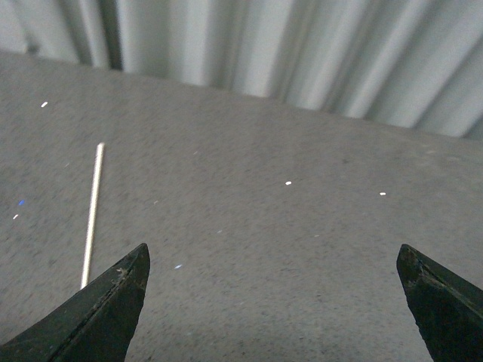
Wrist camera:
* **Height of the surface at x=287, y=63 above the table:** 6.6 centimetres.
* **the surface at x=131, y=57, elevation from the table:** 2.5 centimetres.
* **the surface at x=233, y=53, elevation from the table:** 5.1 centimetres.
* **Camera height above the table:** 31.9 centimetres.
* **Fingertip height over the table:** 23.3 centimetres.
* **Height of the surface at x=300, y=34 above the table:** 12.1 centimetres.
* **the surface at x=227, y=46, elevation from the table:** 6.6 centimetres.
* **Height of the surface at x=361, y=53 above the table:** 11.0 centimetres.
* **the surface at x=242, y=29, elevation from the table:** 10.1 centimetres.
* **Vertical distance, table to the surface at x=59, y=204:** 0.0 centimetres.
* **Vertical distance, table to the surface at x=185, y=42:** 6.4 centimetres.
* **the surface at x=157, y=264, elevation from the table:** 0.0 centimetres.
